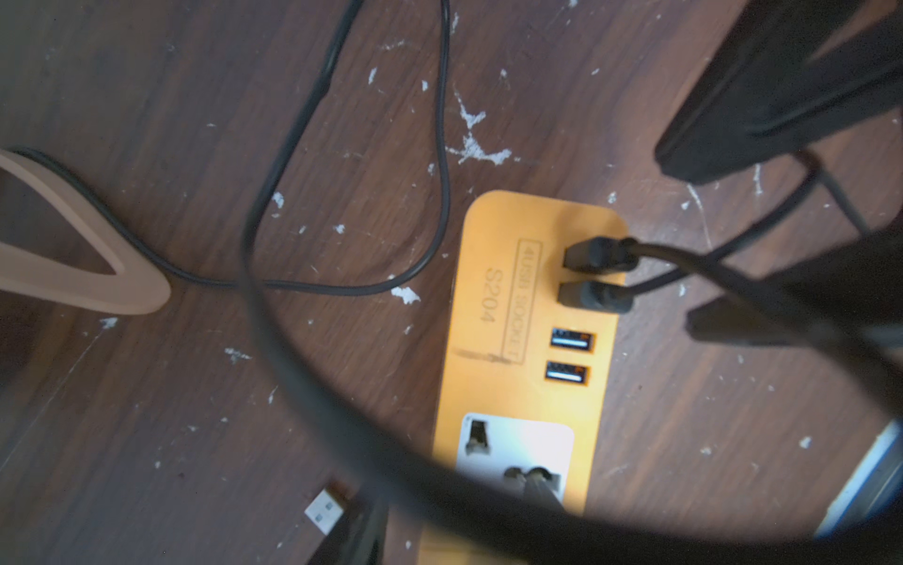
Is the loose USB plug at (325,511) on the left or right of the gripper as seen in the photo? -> left
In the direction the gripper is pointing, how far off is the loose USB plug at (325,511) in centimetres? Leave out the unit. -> 1.5
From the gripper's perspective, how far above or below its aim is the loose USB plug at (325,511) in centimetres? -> down: 4.2
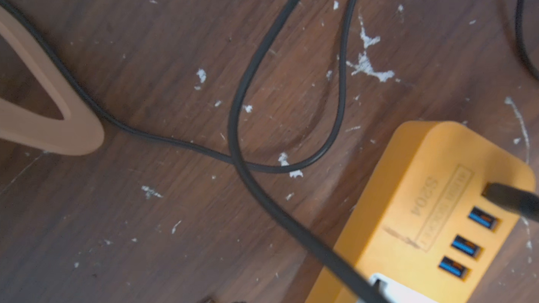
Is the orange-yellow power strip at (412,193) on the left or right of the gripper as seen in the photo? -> right
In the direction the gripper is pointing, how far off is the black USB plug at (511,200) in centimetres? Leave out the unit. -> 1.3
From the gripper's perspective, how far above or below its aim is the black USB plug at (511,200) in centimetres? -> up: 3.3
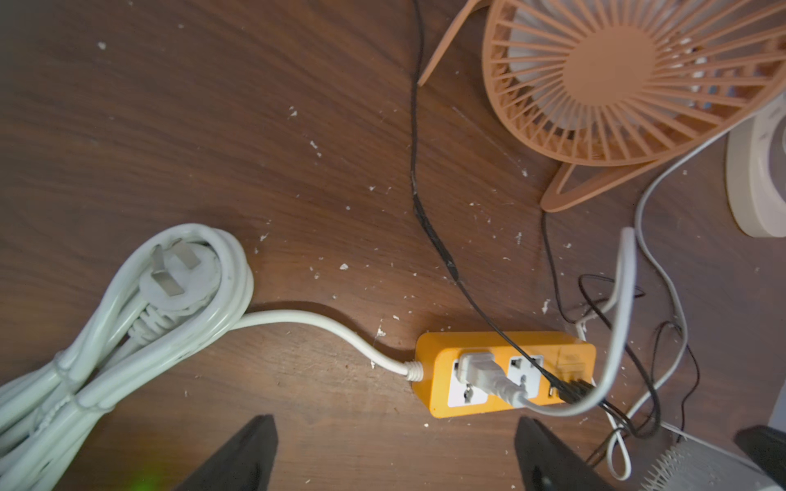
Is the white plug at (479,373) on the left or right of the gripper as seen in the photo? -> right
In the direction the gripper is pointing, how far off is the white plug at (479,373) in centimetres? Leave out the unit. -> 6.6
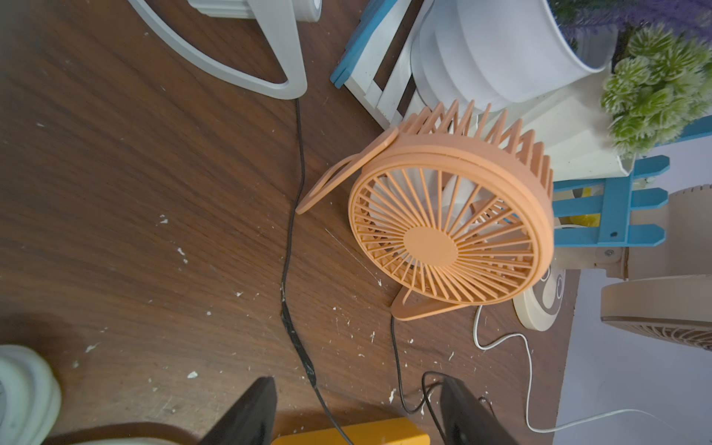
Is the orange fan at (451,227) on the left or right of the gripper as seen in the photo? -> right
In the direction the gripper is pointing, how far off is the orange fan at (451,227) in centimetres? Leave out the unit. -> 7.9
